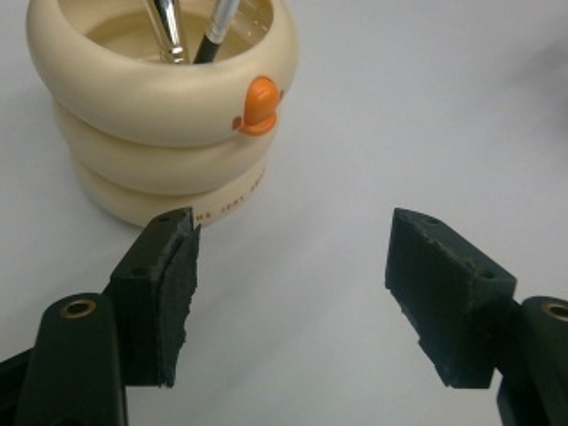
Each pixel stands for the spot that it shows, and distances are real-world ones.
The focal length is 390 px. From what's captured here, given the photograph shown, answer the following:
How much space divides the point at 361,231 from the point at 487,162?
124mm

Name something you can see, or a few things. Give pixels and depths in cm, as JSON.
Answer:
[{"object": "holder", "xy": [162, 107], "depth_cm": 12.3}]

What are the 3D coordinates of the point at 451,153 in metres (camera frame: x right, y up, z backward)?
(0.119, 0.042, -0.282)

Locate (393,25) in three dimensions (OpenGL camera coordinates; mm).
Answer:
(97, 167, -349)

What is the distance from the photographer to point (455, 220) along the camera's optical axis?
25.1cm

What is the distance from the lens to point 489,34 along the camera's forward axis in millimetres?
377

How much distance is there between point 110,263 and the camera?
186 millimetres

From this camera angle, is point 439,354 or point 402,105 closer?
point 439,354

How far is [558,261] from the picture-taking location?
0.834 feet

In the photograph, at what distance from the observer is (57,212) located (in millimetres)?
192

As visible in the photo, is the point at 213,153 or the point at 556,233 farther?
the point at 556,233

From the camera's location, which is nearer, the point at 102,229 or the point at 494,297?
the point at 494,297

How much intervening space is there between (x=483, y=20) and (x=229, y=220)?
0.346 m

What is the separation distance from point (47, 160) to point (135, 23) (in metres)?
0.089

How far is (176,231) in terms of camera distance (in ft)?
0.287

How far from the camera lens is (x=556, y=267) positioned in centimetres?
25.2

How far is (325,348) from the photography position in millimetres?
191

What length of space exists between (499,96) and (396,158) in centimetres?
13.5
